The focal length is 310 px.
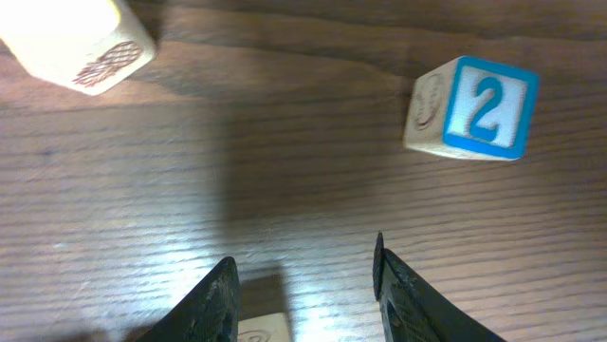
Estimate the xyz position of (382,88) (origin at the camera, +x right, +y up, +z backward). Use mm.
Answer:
(34, 33, -127)

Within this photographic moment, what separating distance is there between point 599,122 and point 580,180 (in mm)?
28

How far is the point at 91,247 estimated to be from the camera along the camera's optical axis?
0.119m

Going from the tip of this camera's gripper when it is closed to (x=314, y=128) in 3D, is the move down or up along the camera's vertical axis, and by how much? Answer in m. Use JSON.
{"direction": "up", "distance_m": 0.051}

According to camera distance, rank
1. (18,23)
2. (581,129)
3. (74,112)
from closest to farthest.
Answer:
(18,23) < (74,112) < (581,129)

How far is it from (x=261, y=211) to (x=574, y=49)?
0.153 meters

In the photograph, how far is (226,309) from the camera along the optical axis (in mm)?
83

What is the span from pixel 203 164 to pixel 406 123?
84 millimetres

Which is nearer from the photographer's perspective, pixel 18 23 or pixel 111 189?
pixel 18 23

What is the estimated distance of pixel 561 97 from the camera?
135 millimetres

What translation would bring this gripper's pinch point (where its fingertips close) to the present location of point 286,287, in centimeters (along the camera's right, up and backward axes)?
(-0.5, -1.4, -3.2)

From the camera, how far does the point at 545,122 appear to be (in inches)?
5.29

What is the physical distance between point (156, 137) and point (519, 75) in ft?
0.427

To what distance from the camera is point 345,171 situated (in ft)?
0.416

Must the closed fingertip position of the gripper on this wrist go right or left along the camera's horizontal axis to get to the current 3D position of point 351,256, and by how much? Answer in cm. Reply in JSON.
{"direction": "right", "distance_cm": 2.1}

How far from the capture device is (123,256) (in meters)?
0.120

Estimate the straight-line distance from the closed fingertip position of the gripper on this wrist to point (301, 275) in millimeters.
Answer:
33

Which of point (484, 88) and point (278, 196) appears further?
point (278, 196)

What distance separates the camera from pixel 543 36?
0.435ft

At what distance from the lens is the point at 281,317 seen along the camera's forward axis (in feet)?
0.416

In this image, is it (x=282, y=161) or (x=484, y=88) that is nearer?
(x=484, y=88)

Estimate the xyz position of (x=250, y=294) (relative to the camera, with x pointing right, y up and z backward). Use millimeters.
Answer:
(-20, -51, -125)

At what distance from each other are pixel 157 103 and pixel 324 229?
0.272 feet

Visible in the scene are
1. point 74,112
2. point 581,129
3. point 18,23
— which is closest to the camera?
point 18,23

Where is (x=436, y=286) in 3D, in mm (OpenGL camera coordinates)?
(59, -51, -133)

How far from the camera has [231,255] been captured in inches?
4.88

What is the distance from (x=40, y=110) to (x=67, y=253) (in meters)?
0.055
